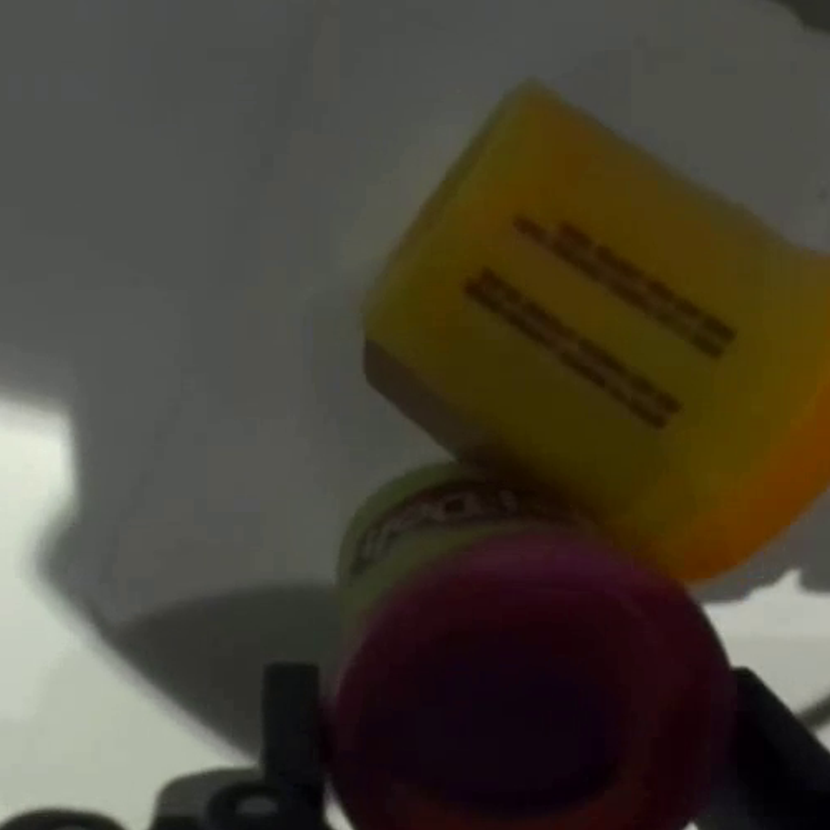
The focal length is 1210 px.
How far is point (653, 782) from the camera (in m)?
0.15
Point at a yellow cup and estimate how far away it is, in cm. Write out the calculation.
Position in the image: (643, 355)
Endpoints: (547, 487), (717, 197)
Apparent size = √((717 − 547)² + (487 − 197)²) = 336 px
Physical size ≈ 4.1 cm
Distance from the camera = focal length × physical size / apparent size = 1210 × 4.1 / 336 = 14.8 cm
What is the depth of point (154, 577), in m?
0.20
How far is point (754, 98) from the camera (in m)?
0.18
